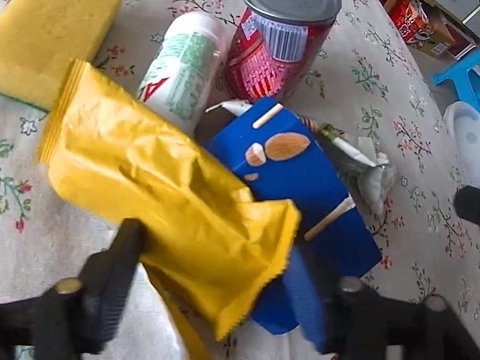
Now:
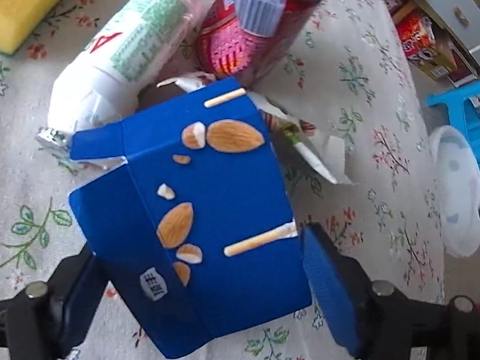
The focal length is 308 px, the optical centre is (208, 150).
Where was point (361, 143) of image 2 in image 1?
[385, 136]
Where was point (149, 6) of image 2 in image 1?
[184, 49]
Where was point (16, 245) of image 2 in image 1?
hidden
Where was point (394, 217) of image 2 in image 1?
[427, 197]
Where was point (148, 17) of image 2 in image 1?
[187, 59]
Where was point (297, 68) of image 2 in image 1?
[316, 79]
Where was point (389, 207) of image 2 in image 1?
[421, 190]
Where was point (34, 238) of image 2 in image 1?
hidden
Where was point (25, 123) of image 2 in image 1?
hidden
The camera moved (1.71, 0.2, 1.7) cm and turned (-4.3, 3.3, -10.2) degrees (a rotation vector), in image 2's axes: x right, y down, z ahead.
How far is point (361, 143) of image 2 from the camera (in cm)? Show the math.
Same point in image 1: (385, 136)
Lens distortion: too large to triangulate
Depth by eye ≈ 21.4 cm
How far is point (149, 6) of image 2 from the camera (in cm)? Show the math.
Same point in image 1: (184, 49)
Lens distortion: too large to triangulate
Depth by eye ≈ 13.0 cm
